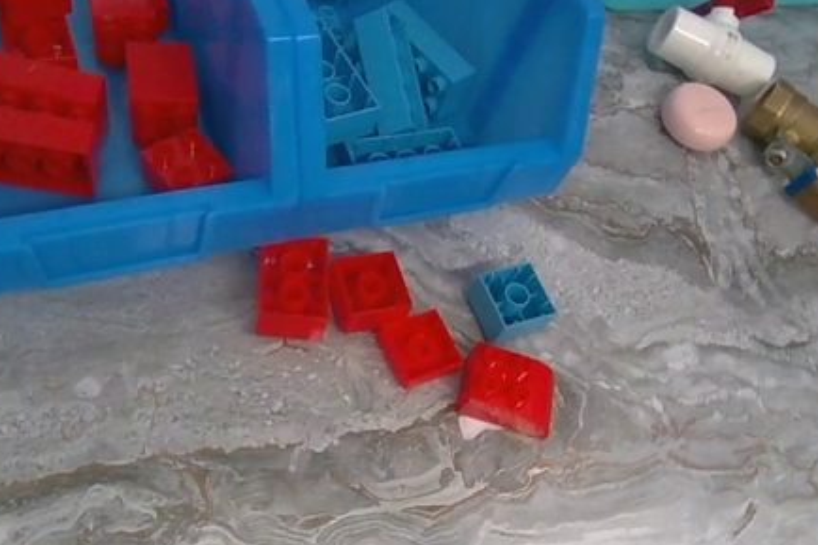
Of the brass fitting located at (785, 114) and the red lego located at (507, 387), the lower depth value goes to the red lego.
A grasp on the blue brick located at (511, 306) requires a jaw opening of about 0.038 m.
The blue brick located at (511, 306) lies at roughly 0.368 m from the camera.
